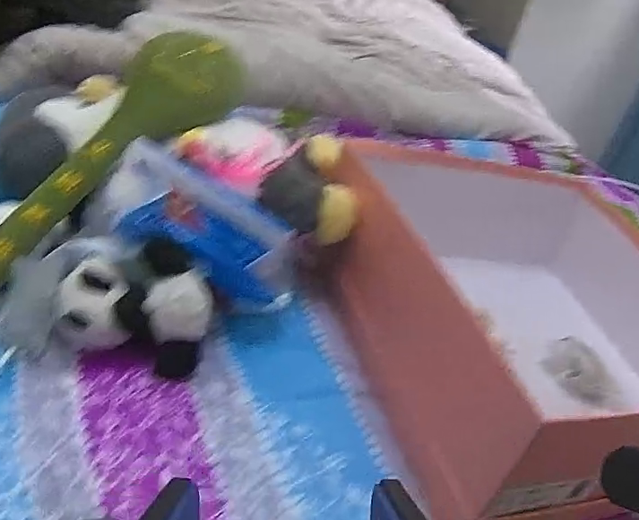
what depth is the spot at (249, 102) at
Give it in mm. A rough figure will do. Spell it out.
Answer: Eight hundred nine millimetres.
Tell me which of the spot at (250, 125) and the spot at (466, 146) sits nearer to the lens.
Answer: The spot at (250, 125).
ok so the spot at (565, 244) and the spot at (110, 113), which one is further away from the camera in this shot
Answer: The spot at (565, 244).
